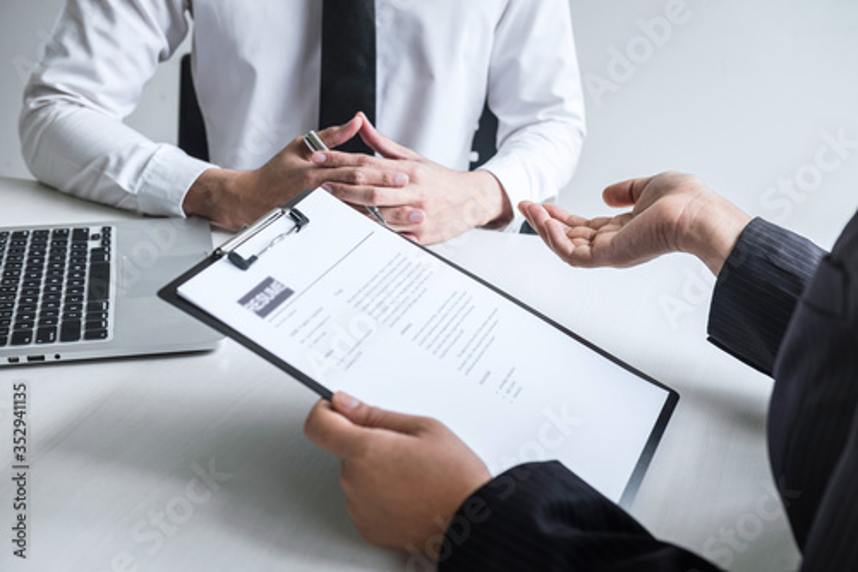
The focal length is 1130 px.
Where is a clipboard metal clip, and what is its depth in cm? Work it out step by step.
Position in the image: (271, 244)
Opposite edges: (230, 261), (304, 215)
Span in pixels = sqrt((304 - 230)^2 + (261 - 215)^2) = 87 px
True span: about 5.2 cm
Depth = focal length * true span / span in pixels = 1130 * 5.2 / 87 = 67.5 cm
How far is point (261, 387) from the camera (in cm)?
72.1
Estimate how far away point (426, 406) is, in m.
0.631
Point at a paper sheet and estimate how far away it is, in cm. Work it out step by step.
Position in the image: (433, 346)
Opposite edges: (220, 260), (646, 442)
Span in pixels = sqrt((646 - 220)^2 + (442 - 260)^2) = 463 px
True span: about 27.3 cm
Depth = focal length * true span / span in pixels = 1130 * 27.3 / 463 = 66.6 cm
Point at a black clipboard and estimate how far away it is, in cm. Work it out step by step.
Position in the image: (323, 390)
Opposite edges: (194, 267), (668, 416)
Span in pixels = sqrt((668 - 194)^2 + (416 - 267)^2) = 497 px
True span: about 26.8 cm
Depth = focal length * true span / span in pixels = 1130 * 26.8 / 497 = 60.9 cm
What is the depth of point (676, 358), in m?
0.770
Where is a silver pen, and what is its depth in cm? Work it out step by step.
Position in the image: (323, 146)
Opposite edges: (308, 133), (385, 225)
Span in pixels = sqrt((385 - 308)^2 + (225 - 133)^2) = 120 px
True span: about 9.6 cm
Depth = focal length * true span / span in pixels = 1130 * 9.6 / 120 = 90.4 cm
